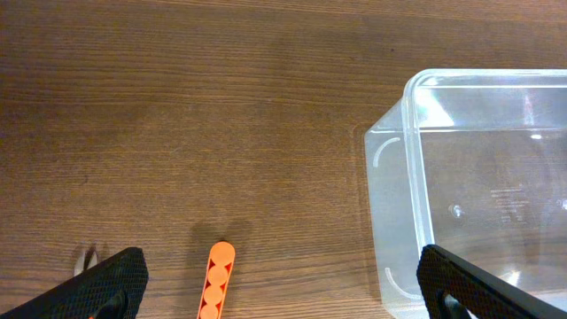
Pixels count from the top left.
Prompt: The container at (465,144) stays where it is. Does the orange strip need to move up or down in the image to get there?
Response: Up

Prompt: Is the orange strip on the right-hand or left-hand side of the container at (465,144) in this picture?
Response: Left

